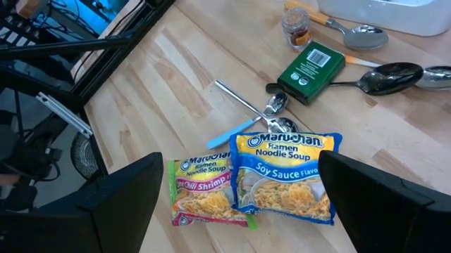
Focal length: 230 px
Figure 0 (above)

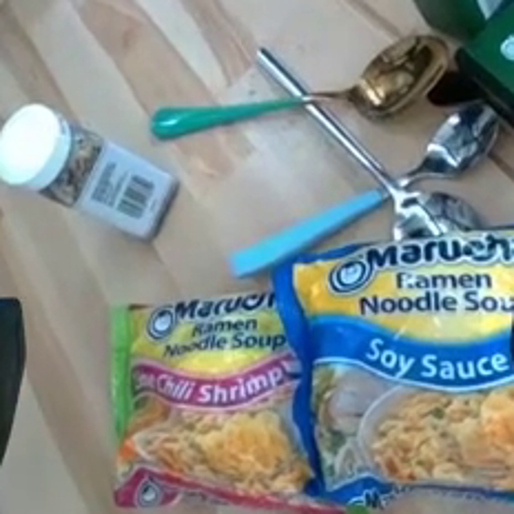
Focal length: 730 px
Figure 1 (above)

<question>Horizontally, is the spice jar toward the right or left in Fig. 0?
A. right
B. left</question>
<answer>A</answer>
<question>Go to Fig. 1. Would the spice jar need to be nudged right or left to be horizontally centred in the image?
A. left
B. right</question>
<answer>B</answer>
